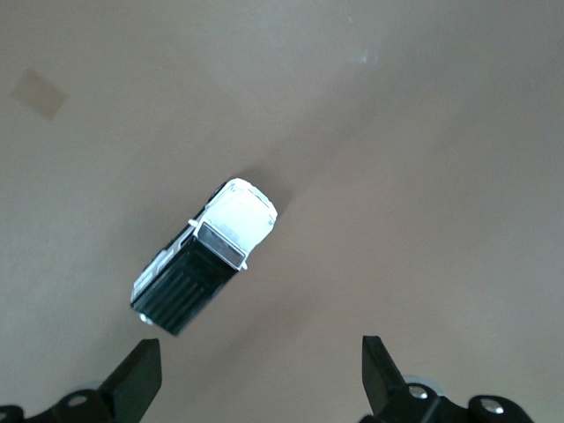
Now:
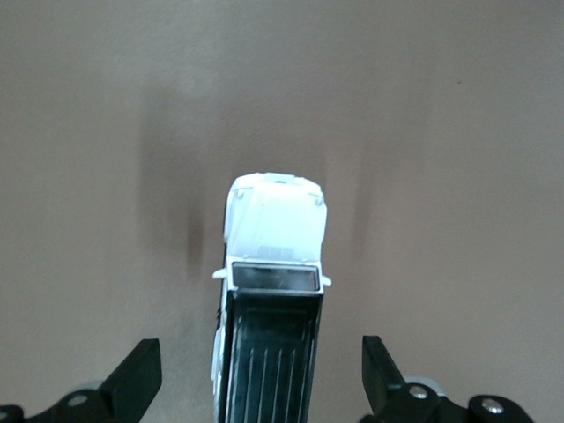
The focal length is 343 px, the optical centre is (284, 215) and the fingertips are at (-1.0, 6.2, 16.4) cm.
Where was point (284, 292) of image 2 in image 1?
[220, 255]
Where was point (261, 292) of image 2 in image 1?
[209, 247]
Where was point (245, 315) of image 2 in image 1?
[191, 253]
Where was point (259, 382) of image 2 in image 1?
[172, 292]
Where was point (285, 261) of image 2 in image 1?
[231, 240]
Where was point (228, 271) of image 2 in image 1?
[198, 225]
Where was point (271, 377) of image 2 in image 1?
[180, 294]
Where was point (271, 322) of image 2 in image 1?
[202, 266]
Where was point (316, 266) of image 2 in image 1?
[245, 254]
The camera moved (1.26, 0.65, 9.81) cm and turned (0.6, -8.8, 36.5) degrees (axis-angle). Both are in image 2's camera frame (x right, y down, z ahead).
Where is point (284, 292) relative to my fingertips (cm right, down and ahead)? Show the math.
Match in image 1: (220, 255)
Lens distortion: small, but the shift is too small to rely on once the turn is undone
Estimated depth ~ 14.9 cm
Right of the camera = (x - centre x) * depth / focal length = (284 - 284) * 14.9 / 343 = 0.0 cm
Down from the camera = (y - centre y) * depth / focal length = (292 - 215) * 14.9 / 343 = 3.3 cm
Offset = (right, down, depth) - fingertips = (0.0, 3.3, 14.9) - (-1.0, 6.2, 16.4) = (1.0, -2.9, -1.5) cm
Would closing now pinch that exact spot? no
